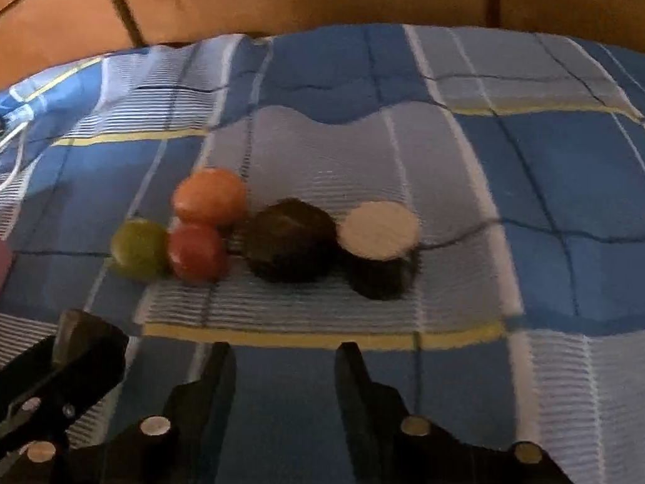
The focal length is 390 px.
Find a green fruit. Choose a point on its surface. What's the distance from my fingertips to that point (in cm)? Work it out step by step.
Where the fingertips would meet: pixel (286, 356), depth ≈ 12.9 cm
Green fruit: pixel (141, 241), depth ≈ 18.0 cm
Ahead = object depth − fingertip depth = 18.0 − 12.9 = 5.1 cm
Right of the fingertips ≈ -7.1 cm
Down from the fingertips ≈ -4.1 cm
Distance = √(ahead² + right² + down²) = √(5.1² + (-7.1)² + (-4.1)²) = 9.7 cm
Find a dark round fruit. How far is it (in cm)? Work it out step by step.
Pixel: (290, 241)
Edge pixels: (290, 198), (290, 282)
Apparent size = 282 − 198 = 84 px
Actual size ≈ 3.8 cm
Distance = focal length × actual size / apparent size = 390 × 3.8 / 84 = 17.6 cm
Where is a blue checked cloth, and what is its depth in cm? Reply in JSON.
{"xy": [599, 303], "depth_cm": 12.4}
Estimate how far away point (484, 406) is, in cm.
11.4
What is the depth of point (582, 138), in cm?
17.6
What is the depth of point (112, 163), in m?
0.270
